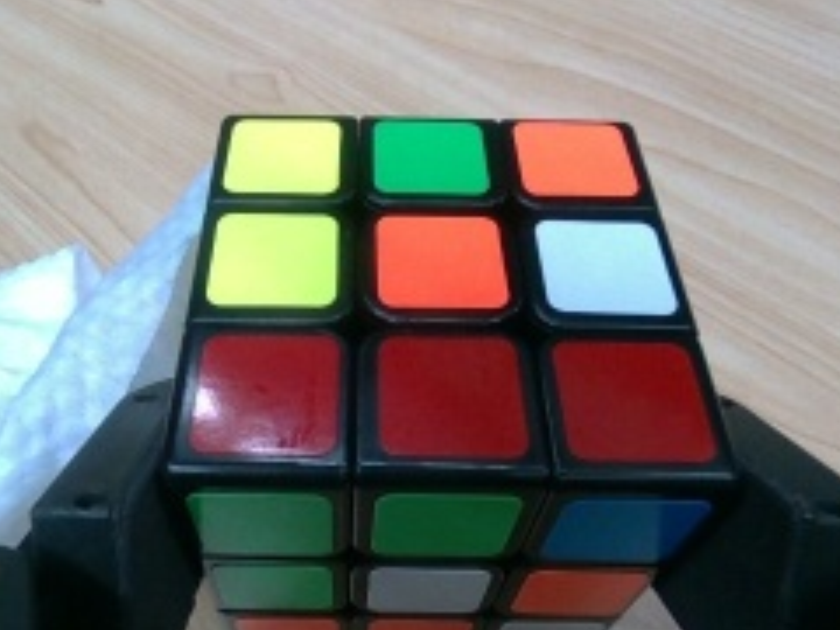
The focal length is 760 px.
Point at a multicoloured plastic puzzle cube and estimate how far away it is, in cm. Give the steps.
Pixel: (453, 460)
Edge pixels: (181, 381), (713, 390)
Size in pixels = √((713 − 181)² + (390 − 381)²) = 532 px
True size ≈ 4.9 cm
Depth = focal length × true size / size in pixels = 760 × 4.9 / 532 = 7.0 cm
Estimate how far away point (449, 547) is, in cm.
7.6
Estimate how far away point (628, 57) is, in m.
0.230
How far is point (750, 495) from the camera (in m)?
0.069
